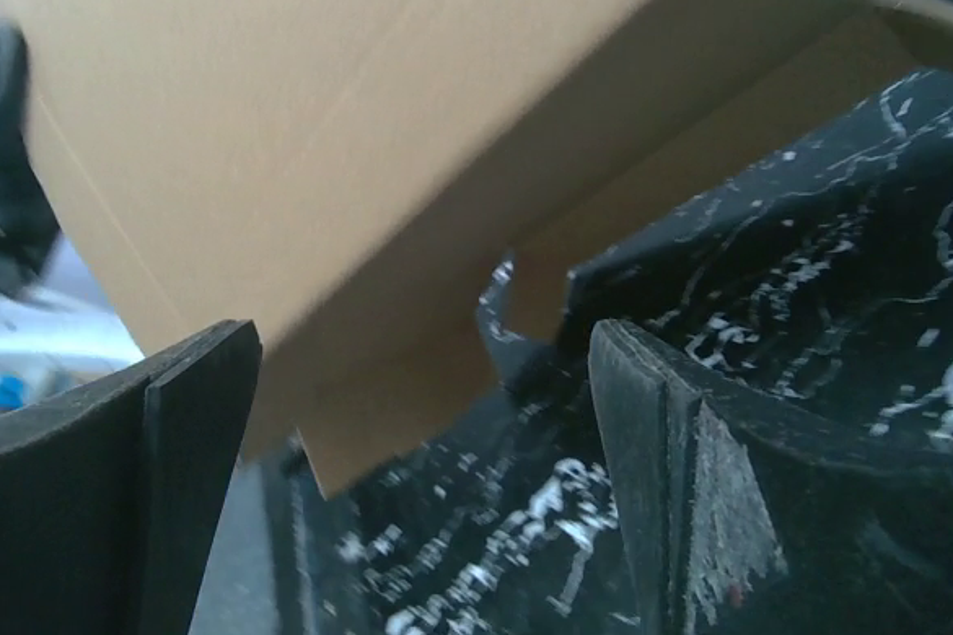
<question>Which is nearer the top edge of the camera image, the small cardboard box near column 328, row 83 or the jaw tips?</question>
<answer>The small cardboard box near column 328, row 83</answer>
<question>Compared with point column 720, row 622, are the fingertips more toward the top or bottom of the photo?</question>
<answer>Top</answer>
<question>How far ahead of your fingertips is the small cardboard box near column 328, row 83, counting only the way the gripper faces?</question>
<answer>8.0 cm</answer>
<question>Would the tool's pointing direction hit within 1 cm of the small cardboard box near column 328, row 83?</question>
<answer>No</answer>
